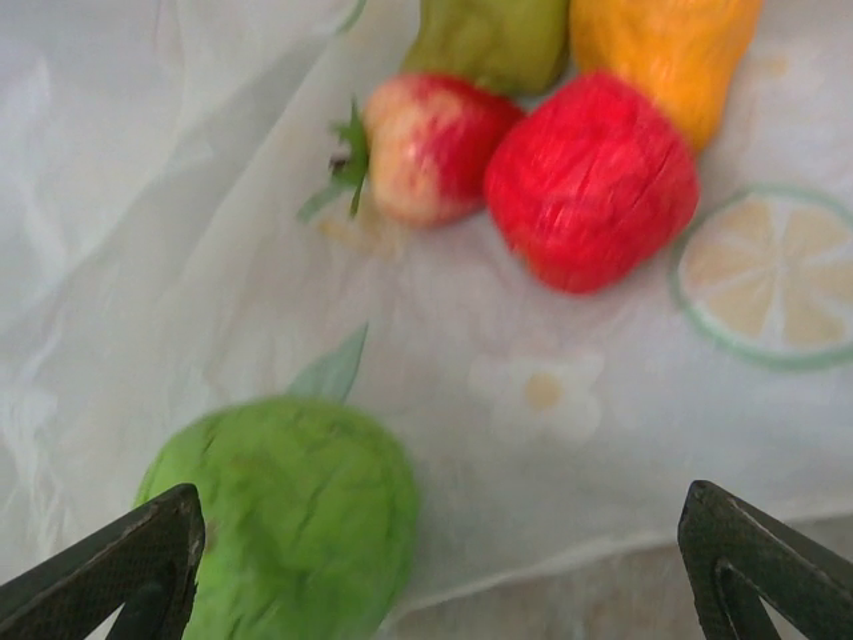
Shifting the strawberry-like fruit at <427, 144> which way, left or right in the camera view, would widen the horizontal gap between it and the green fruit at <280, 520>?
Right

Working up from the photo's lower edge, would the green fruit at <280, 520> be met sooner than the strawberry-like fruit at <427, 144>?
Yes

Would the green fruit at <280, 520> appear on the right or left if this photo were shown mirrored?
Right

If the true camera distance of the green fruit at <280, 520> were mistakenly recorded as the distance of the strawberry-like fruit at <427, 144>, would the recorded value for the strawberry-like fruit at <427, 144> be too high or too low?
Too low

